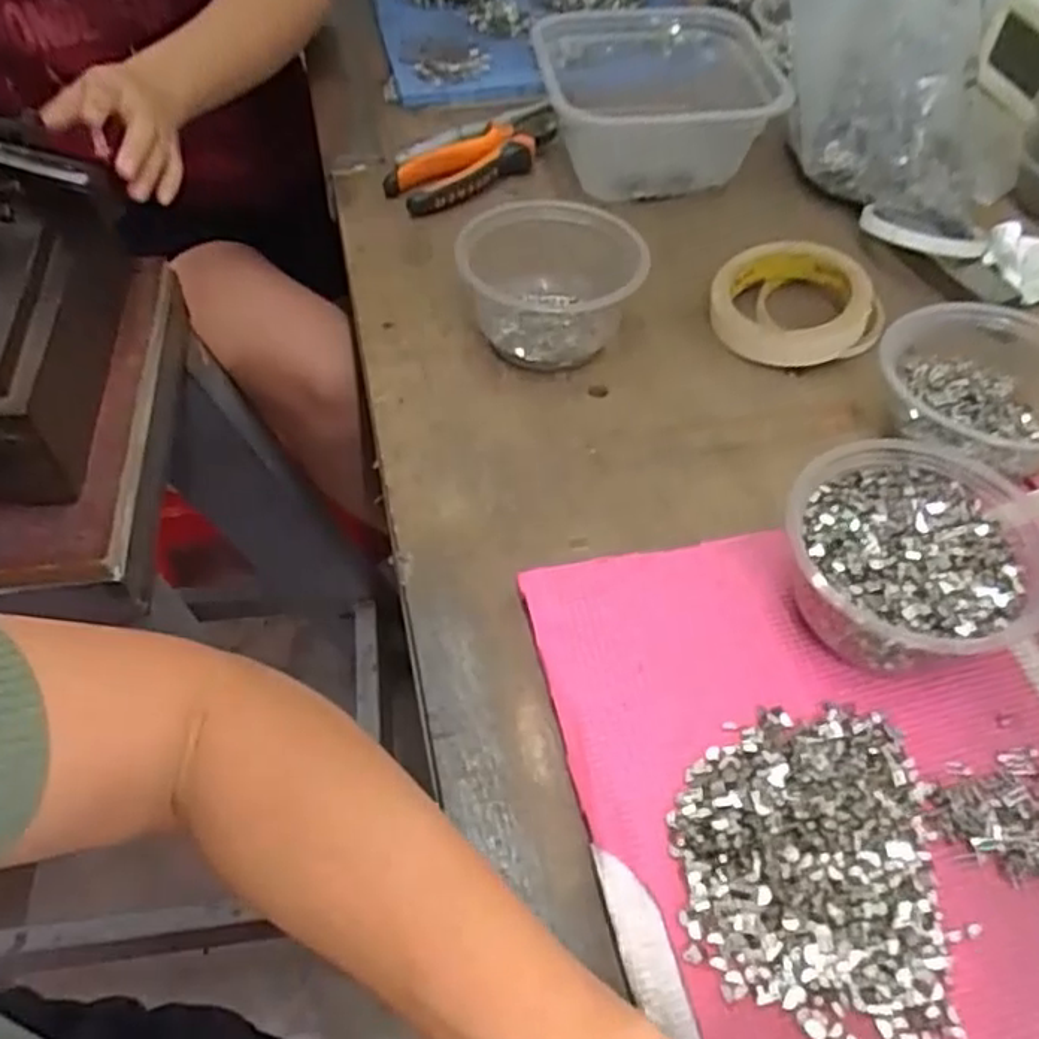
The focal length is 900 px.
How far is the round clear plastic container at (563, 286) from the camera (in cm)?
57.0
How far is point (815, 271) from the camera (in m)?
0.57
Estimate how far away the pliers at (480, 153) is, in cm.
69.7
